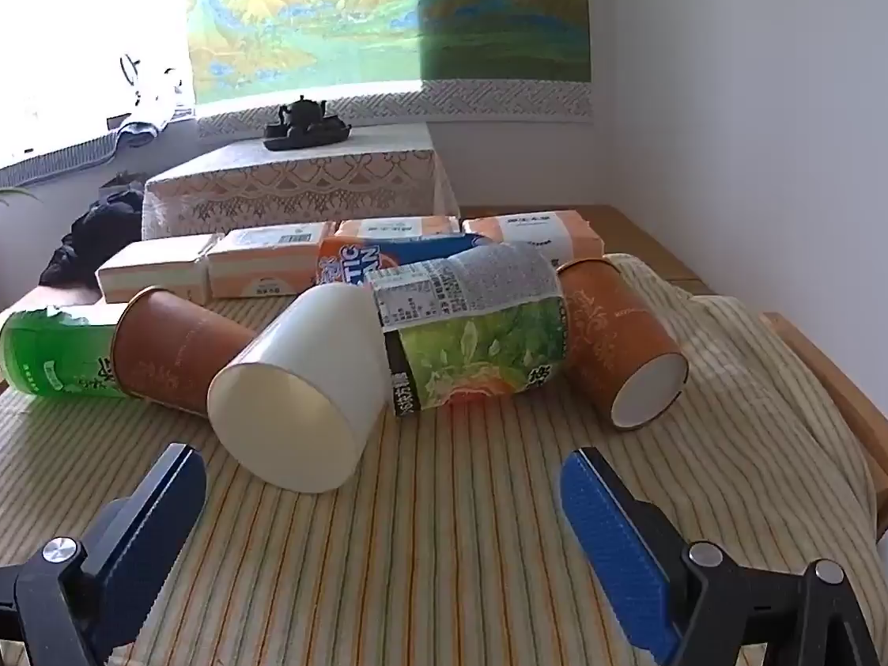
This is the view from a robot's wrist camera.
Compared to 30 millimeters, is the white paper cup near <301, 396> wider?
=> yes
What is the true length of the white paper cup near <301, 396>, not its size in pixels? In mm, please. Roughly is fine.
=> 94
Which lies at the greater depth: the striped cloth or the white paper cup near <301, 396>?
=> white paper cup
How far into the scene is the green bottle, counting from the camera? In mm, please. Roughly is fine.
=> 270
